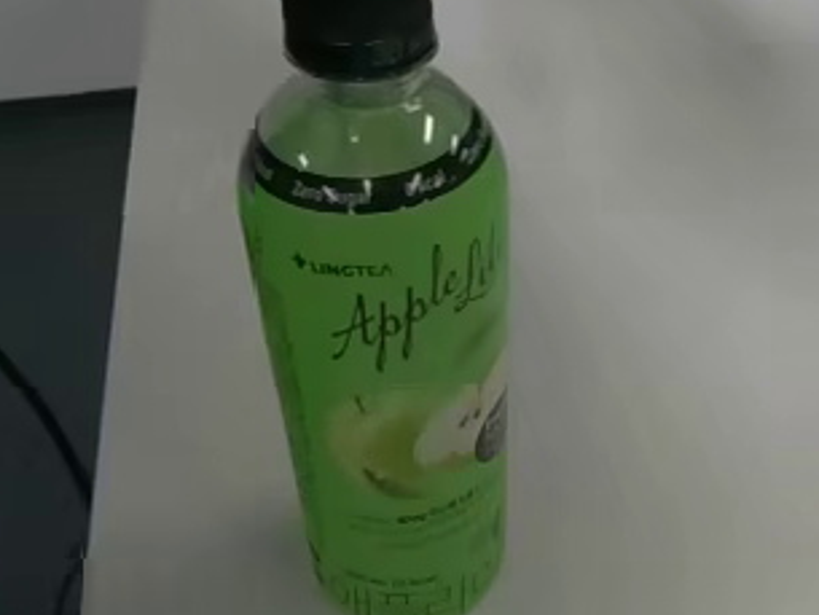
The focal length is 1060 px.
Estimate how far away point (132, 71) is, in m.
1.899
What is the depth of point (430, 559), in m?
0.307
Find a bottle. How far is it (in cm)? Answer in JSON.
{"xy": [374, 221], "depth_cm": 22.3}
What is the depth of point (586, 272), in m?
0.466
